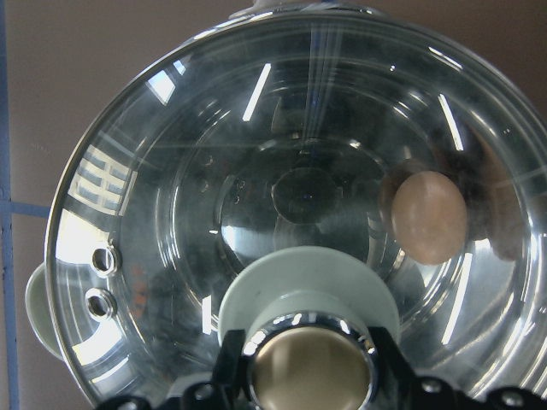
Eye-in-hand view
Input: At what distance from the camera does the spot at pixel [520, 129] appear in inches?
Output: 6.9 in
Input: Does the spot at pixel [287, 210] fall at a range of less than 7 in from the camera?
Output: no
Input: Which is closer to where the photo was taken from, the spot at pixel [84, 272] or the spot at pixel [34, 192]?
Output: the spot at pixel [84, 272]
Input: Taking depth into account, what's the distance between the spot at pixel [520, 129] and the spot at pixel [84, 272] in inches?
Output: 8.4 in
